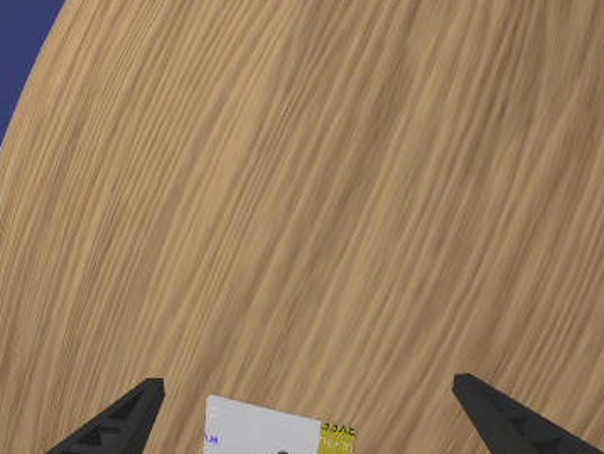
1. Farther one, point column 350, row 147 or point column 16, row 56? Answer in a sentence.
Point column 16, row 56 is further away.
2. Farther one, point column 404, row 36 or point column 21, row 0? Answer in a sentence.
Point column 21, row 0 is further away.
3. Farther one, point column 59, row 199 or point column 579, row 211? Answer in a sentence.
Point column 59, row 199 is further away.
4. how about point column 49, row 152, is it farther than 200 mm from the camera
yes
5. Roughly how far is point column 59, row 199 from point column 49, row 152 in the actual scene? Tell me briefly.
Approximately 48 mm.
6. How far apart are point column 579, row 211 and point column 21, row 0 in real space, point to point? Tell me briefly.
Approximately 2907 mm.
